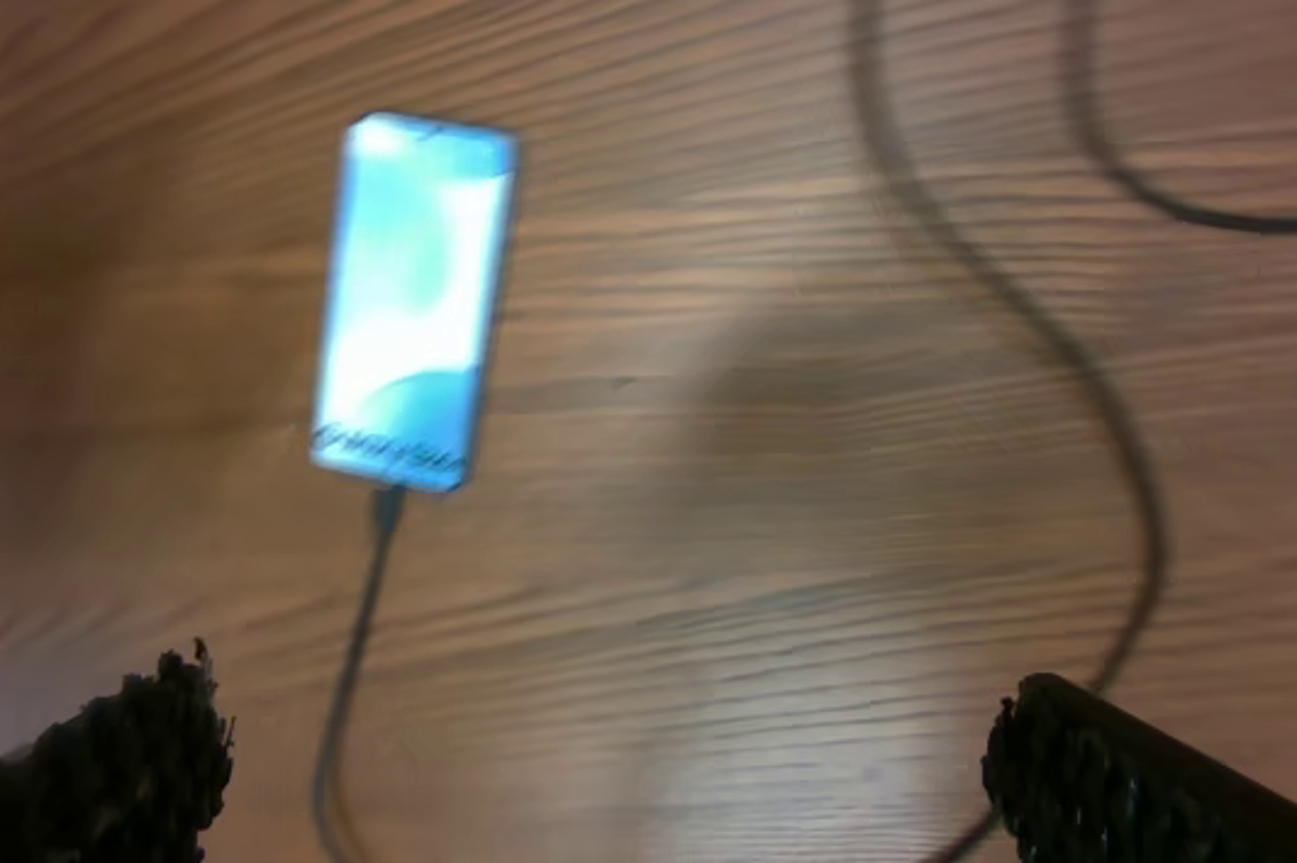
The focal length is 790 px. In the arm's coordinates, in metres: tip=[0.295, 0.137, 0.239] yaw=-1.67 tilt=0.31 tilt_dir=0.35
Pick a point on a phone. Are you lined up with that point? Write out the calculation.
Phone: at (427, 169)
Going straight down, the gripper lands at: (715, 418)
Gap right in the picture ≈ -0.123 m
Gap up in the picture ≈ 0.104 m
Picture right, in the arm's axes = (cos(yaw), sin(yaw)) = (cos(-1.67), sin(-1.67)) = (-0.099, -0.995)
Picture up, in the arm's axes = (-sin(yaw), cos(yaw)) = (0.995, -0.099)
Move = gap right · picture right + gap up · picture up = -0.123 · (-0.099, -0.995) + 0.104 · (0.995, -0.099) = (0.116, 0.112) m
Target = tip + move = (0.295, 0.137) + (0.116, 0.112) = (0.411, 0.249) m
Length of the move = √(0.116² + 0.112²) = 0.161 m
Lined up (within 0.02 m)? 0.161 ≥ 0.02, so no
